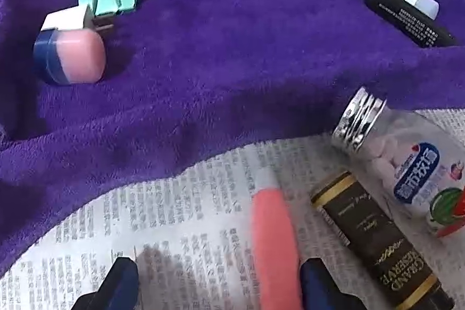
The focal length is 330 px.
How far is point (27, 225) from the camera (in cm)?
12.4
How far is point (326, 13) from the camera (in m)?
0.191
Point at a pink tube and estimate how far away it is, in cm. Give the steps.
Location: (280, 279)
Edges: (258, 283), (299, 278)
Size in the image = √((299 − 258)² + (283 − 278)²) = 41 px
Physical size ≈ 1.5 cm
Depth = focal length × physical size ÷ size in the image = 330 × 1.5 ÷ 41 = 12.1 cm
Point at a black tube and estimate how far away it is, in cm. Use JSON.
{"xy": [409, 16], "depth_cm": 17.3}
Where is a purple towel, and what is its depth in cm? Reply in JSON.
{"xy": [224, 62], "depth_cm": 16.9}
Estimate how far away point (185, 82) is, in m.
0.163
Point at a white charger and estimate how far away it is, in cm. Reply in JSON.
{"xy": [66, 19], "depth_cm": 15.8}
